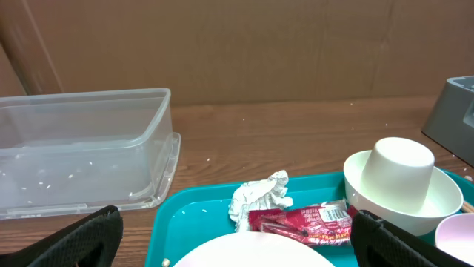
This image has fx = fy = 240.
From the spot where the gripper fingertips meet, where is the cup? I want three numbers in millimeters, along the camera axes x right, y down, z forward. [167, 4, 153]
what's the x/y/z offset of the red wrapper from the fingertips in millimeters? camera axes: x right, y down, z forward [89, 69, 176]
